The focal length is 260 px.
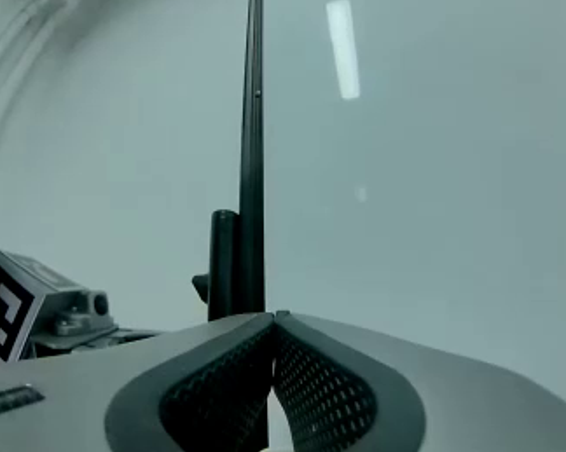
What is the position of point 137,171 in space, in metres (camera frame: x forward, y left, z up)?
(0.718, 0.439, 0.151)

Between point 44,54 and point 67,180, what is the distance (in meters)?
0.999

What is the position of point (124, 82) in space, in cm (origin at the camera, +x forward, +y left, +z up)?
(85.5, 64.0, 55.2)

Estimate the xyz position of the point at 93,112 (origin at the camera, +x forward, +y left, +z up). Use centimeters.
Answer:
(87.2, 78.4, 43.8)

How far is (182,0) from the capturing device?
0.896 m

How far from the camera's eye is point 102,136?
32.06 inches

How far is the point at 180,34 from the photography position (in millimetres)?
826

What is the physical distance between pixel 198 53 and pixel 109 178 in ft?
1.726

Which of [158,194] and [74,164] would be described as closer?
[158,194]

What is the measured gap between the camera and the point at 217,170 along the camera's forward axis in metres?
0.631

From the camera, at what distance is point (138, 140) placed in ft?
2.451

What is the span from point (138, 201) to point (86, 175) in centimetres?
32.3

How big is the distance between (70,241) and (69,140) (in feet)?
1.533

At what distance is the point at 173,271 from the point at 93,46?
4.619 ft

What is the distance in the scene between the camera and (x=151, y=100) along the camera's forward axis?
0.776m

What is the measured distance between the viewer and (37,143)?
0.964 m

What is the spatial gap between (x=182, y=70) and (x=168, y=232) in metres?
0.560

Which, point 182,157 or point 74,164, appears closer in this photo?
point 182,157

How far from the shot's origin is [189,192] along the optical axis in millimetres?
644

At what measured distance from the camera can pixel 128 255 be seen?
2.178ft

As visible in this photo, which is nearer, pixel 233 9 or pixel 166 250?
pixel 166 250
